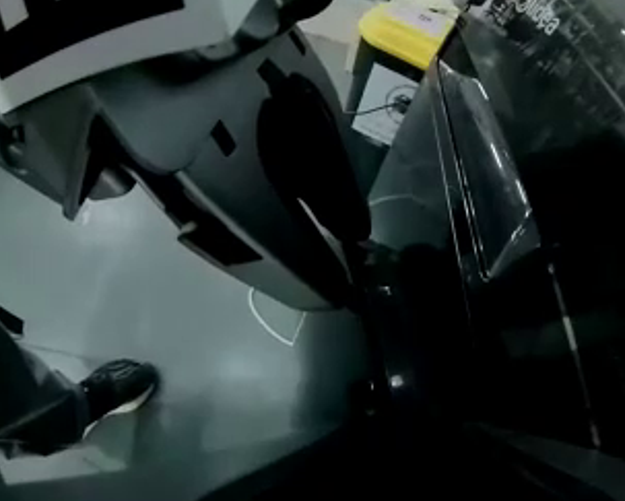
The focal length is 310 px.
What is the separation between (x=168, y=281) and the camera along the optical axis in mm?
915

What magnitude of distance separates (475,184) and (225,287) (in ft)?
2.850

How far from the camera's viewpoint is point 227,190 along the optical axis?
0.310 feet

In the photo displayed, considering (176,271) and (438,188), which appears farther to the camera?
(176,271)

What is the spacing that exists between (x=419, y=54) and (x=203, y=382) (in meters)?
0.954

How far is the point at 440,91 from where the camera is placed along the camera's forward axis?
0.602 ft

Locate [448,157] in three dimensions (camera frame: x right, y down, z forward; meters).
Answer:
(0.071, -0.053, 0.157)

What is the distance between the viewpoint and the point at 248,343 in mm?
855

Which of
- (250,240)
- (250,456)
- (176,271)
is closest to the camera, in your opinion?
(250,240)

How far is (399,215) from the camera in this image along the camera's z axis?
0.756 ft

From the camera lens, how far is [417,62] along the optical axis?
0.639m

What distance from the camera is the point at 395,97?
0.753 meters

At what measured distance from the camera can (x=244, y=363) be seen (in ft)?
2.713

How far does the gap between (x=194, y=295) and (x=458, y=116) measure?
34.50 inches

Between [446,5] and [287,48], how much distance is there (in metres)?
1.177

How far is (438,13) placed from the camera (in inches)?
32.59

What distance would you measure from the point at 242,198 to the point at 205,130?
24 mm

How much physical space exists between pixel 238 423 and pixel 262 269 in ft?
2.545

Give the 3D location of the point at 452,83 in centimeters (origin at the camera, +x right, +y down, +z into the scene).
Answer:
(8.0, -10.6, 16.9)

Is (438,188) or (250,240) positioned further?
(438,188)

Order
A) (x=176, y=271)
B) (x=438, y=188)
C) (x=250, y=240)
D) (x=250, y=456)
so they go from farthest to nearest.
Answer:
(x=176, y=271), (x=250, y=456), (x=438, y=188), (x=250, y=240)

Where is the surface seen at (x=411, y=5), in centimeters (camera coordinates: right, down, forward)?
(22.8, -70.6, 74.5)
